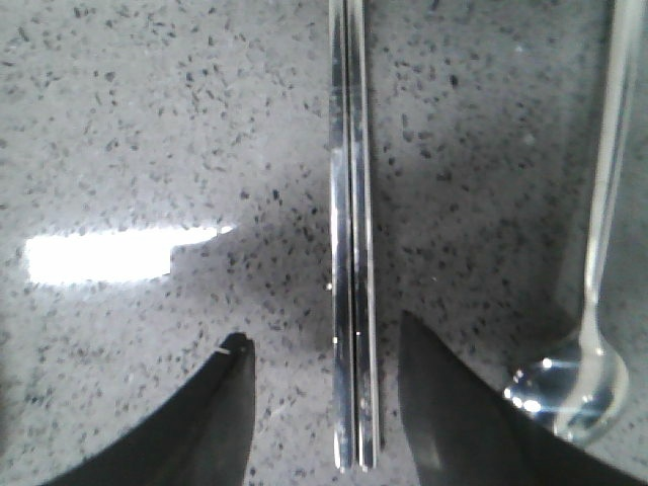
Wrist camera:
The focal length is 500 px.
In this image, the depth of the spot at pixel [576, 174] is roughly 14cm.
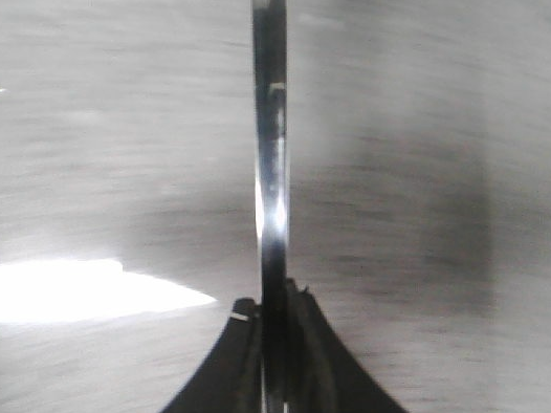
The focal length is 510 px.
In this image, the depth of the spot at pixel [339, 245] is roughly 17cm.
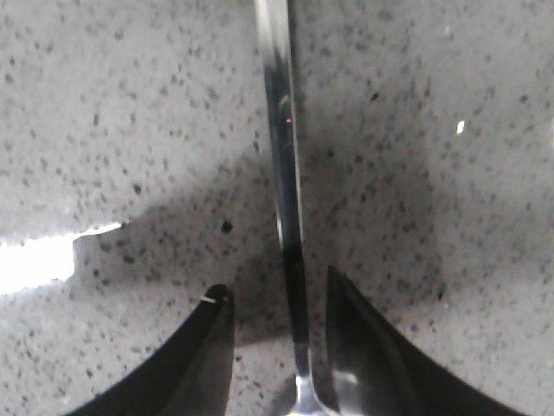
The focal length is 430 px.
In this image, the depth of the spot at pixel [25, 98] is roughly 11cm.
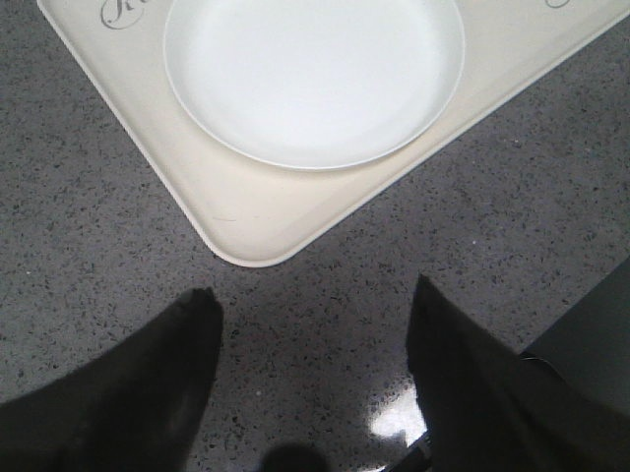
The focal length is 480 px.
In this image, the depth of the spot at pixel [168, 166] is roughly 29cm.
